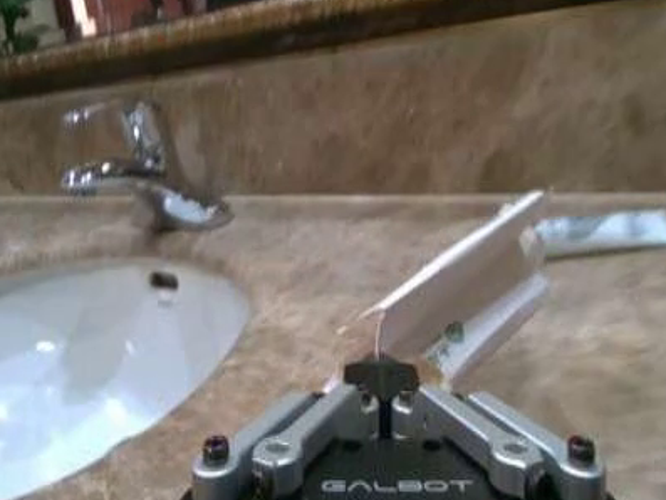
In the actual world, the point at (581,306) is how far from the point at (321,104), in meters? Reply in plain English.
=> The distance of the point at (581,306) from the point at (321,104) is about 0.339 m.
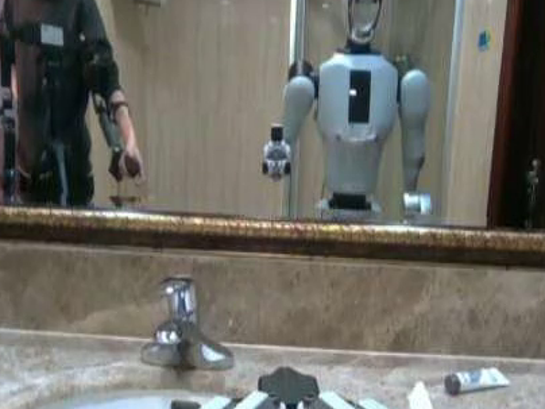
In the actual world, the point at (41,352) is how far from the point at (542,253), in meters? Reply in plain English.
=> The distance of the point at (41,352) from the point at (542,253) is about 0.846 m.
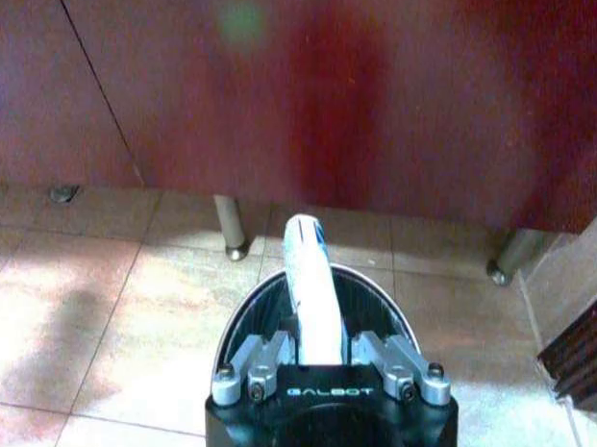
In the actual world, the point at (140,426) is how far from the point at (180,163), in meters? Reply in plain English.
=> The distance of the point at (140,426) from the point at (180,163) is about 0.360 m.
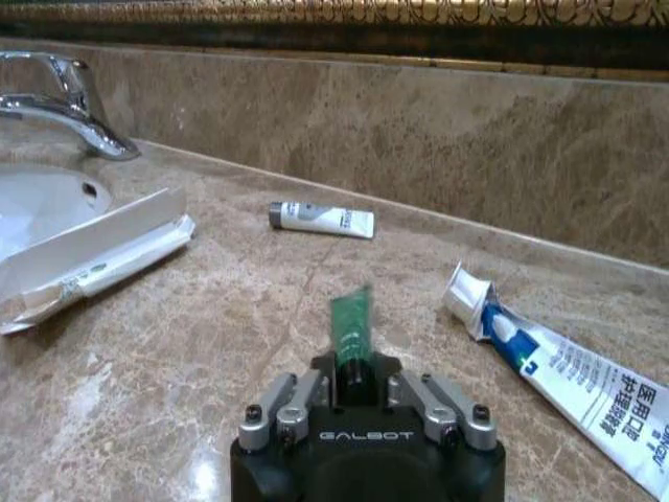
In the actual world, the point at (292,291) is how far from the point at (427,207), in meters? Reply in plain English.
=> The distance of the point at (292,291) from the point at (427,207) is about 0.194 m.
